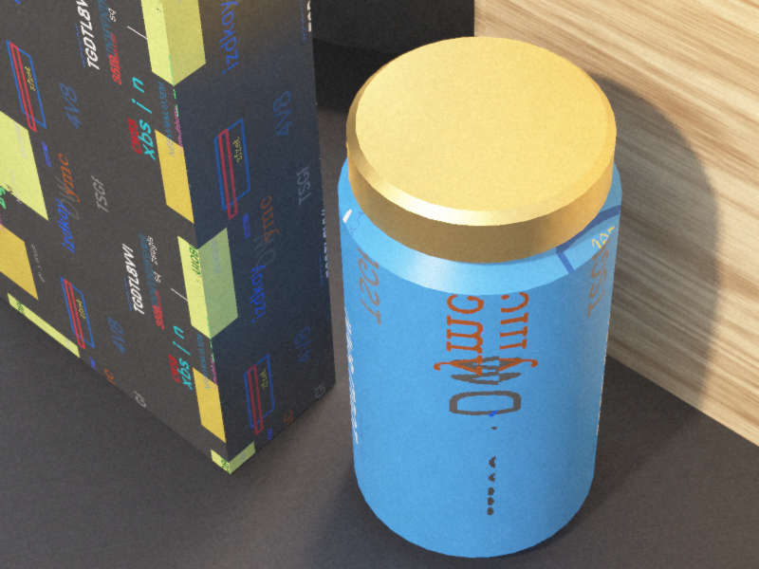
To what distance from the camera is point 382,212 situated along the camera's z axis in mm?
381

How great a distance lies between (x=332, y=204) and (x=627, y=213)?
4.32 inches

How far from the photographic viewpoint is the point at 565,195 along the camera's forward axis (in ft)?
1.23

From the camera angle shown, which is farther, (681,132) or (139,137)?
(681,132)

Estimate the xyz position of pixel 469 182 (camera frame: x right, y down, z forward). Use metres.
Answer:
(0.018, -0.020, 0.375)

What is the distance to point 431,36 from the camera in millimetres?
568

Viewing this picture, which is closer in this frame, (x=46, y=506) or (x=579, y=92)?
(x=579, y=92)

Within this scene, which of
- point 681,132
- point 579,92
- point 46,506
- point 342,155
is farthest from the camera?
point 342,155

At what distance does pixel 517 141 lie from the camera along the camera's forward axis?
38.3 centimetres

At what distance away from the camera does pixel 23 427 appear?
19.35 inches

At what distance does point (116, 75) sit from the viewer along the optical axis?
1.293 ft

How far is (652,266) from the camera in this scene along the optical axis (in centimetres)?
46.6

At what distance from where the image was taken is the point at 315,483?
1.566 ft

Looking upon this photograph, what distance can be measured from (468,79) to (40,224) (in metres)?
0.13

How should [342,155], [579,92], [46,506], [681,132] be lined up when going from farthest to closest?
[342,155], [46,506], [681,132], [579,92]

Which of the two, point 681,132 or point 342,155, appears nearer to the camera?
point 681,132

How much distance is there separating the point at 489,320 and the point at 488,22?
95mm

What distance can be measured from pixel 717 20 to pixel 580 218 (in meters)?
0.06

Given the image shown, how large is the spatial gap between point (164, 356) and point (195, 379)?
0.44 inches

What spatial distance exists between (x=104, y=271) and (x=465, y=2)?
0.478 feet

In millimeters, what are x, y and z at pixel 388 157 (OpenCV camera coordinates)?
(2, -25, 381)

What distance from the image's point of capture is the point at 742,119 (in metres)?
0.41

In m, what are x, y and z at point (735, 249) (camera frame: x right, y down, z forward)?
(0.083, -0.008, 0.441)
